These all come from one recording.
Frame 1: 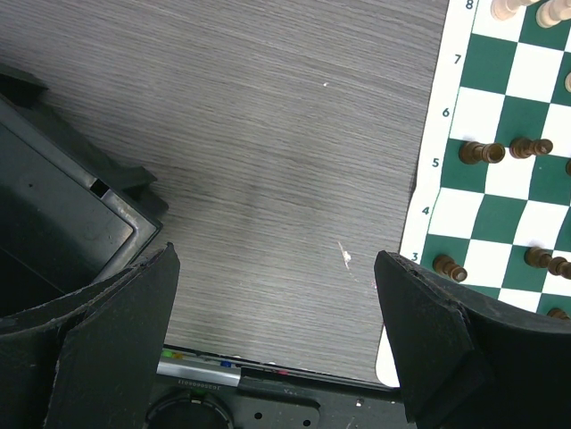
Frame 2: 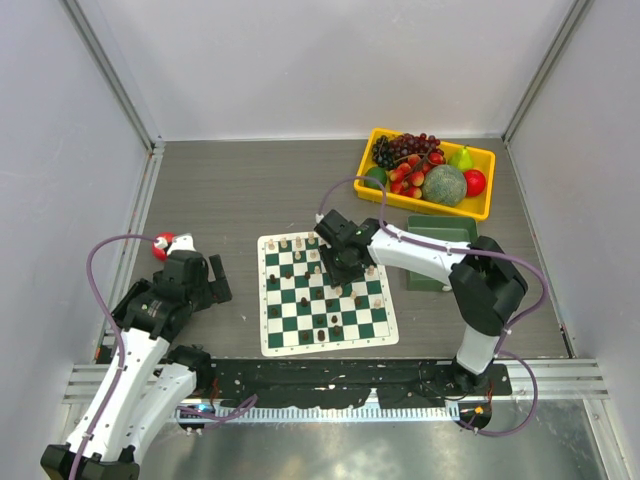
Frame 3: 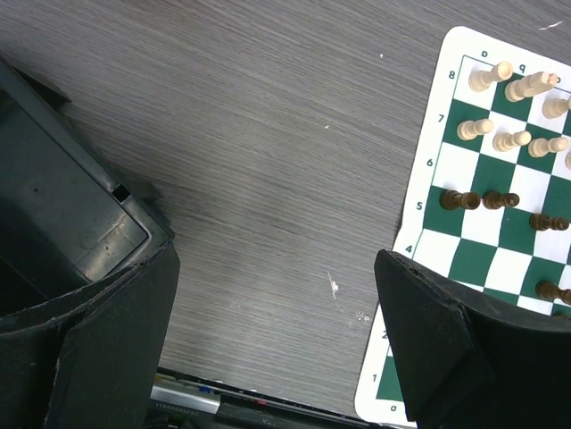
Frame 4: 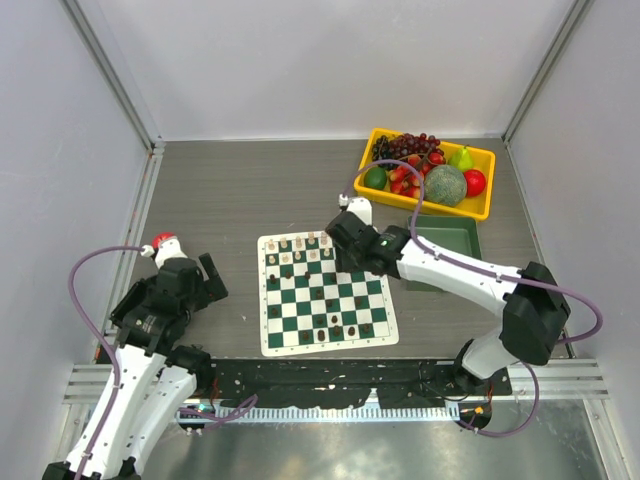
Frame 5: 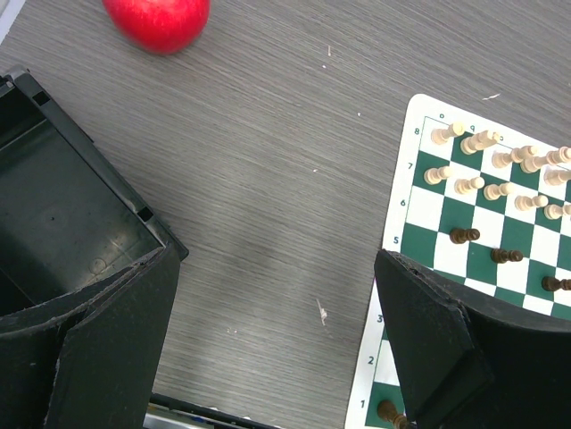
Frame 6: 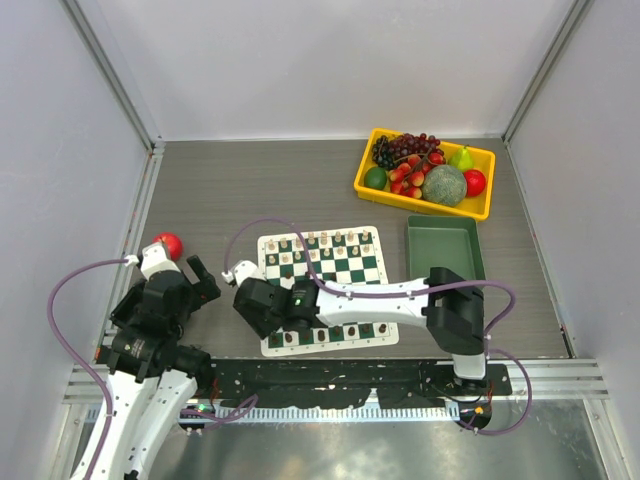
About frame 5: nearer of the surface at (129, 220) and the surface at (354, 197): surface at (129, 220)
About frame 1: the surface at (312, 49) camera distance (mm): 239
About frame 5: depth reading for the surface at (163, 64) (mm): 295
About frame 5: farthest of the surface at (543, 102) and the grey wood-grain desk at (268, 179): surface at (543, 102)
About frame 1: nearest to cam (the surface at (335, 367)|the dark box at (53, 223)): dark box at (53, 223)
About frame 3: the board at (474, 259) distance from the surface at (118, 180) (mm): 280
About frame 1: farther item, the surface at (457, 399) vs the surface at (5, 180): surface at (5, 180)
